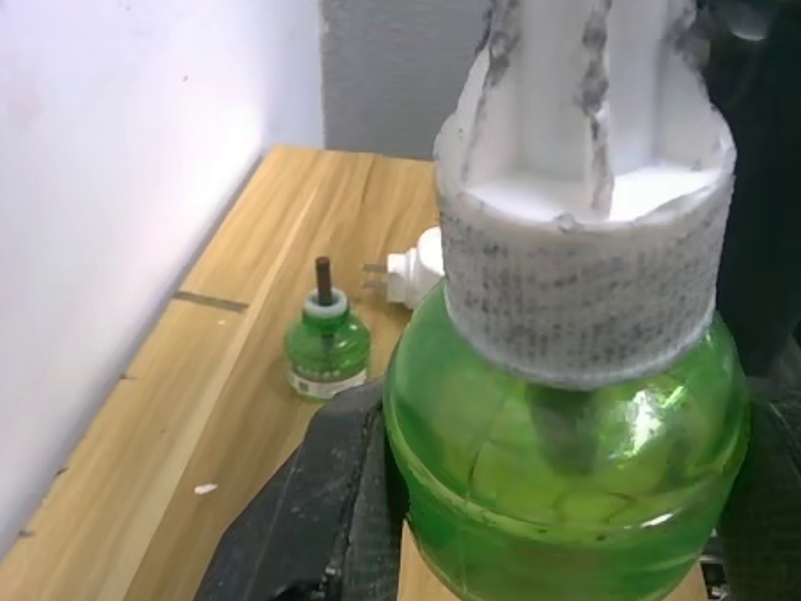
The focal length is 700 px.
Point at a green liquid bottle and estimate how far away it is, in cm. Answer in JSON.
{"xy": [564, 506], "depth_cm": 6.8}
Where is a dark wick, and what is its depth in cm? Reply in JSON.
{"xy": [325, 288], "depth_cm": 32.9}
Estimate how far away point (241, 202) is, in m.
0.49
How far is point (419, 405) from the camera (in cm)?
7.3
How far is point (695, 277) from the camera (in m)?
0.06
